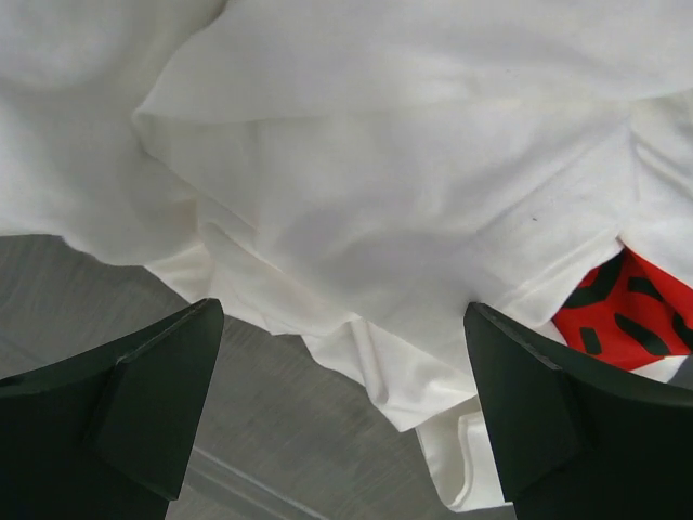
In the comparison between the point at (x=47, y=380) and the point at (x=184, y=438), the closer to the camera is the point at (x=47, y=380).
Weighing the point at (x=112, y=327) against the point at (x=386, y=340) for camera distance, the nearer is the point at (x=386, y=340).
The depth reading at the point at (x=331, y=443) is 11.3 inches.
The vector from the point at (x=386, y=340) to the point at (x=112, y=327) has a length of 6.8 inches.
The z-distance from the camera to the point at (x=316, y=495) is 12.3 inches.
